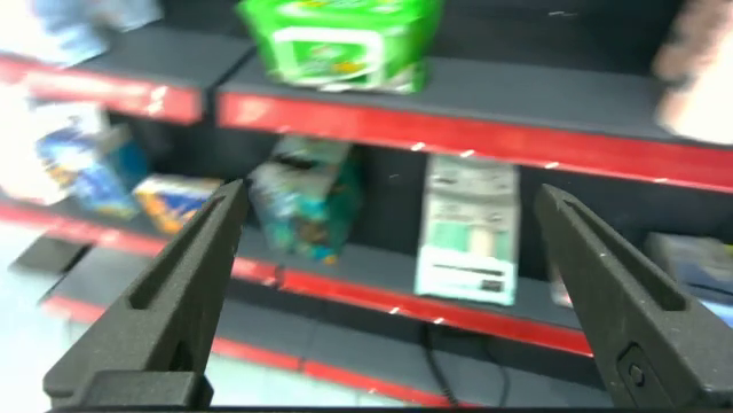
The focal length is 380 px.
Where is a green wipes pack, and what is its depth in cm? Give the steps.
Pixel: (344, 39)
Endpoints: (258, 47), (427, 47)
Size in pixels = 427 - 258 = 169 px
Real size ~ 19.0 cm
Depth = focal length * real size / size in pixels = 380 * 19.0 / 169 = 42.7 cm
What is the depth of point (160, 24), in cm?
58.2
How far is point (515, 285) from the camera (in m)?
0.705
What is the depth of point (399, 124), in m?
0.423
